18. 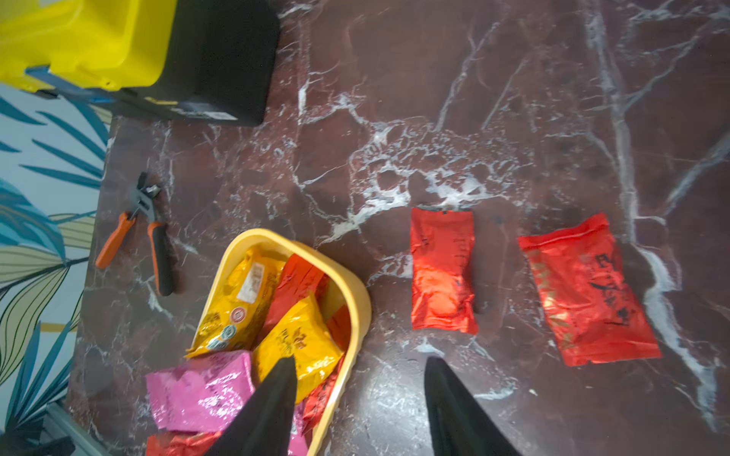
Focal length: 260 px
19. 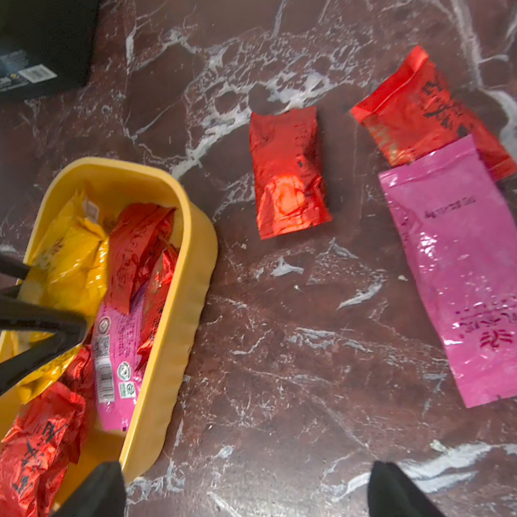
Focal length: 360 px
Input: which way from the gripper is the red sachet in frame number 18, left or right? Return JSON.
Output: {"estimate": "right"}
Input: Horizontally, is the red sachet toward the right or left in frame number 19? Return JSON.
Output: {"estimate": "right"}
